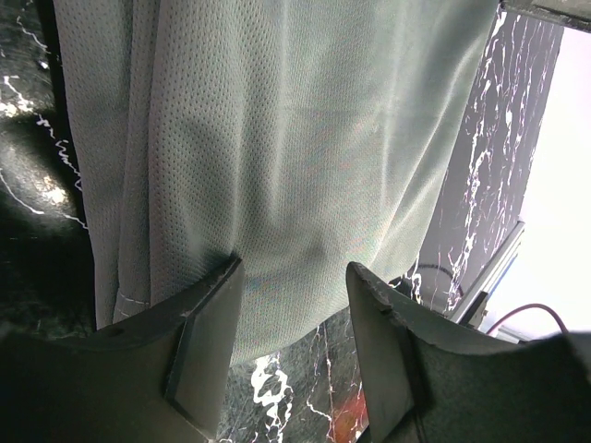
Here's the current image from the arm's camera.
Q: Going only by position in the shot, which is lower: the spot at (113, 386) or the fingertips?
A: the spot at (113, 386)
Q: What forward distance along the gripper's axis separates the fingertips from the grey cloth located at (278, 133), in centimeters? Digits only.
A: 2.8
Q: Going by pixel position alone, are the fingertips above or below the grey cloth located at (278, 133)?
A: below
